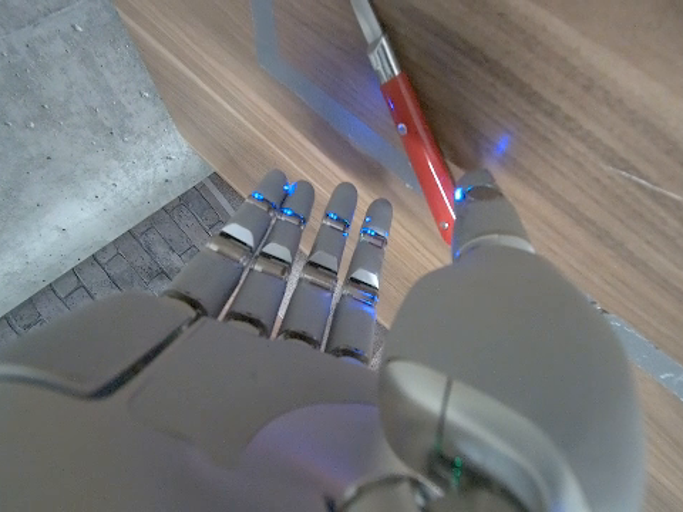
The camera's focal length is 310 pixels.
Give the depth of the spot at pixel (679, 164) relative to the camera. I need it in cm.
9.4
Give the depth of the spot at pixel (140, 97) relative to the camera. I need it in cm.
40.2
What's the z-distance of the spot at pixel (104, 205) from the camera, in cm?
45.9
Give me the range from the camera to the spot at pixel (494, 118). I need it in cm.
12.6
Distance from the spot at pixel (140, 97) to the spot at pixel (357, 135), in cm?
35.0
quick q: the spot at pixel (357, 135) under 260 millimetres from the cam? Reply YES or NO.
YES
